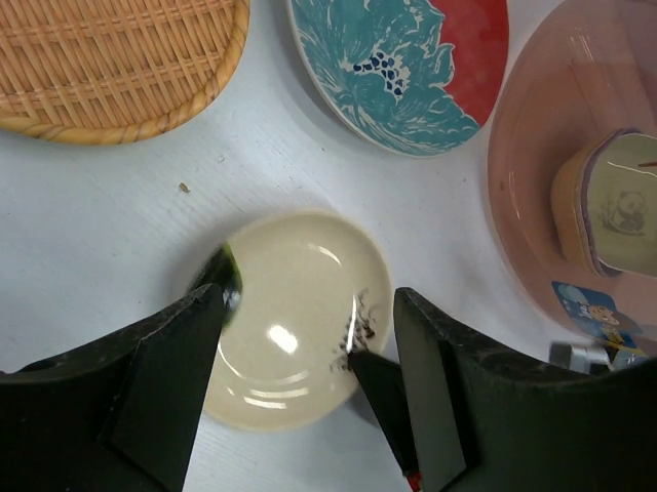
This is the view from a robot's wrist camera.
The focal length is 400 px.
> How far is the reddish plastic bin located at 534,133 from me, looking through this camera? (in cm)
Depth: 41.4 cm.
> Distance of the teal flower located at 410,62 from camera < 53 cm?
yes
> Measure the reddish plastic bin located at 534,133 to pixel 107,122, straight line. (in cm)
Around 39.6 cm.
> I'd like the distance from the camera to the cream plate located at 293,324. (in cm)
Somewhere near 28.3 cm.
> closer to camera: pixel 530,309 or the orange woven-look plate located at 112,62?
The closer one is the orange woven-look plate located at 112,62.
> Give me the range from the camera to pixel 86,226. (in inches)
Somewhere near 8.4 in.
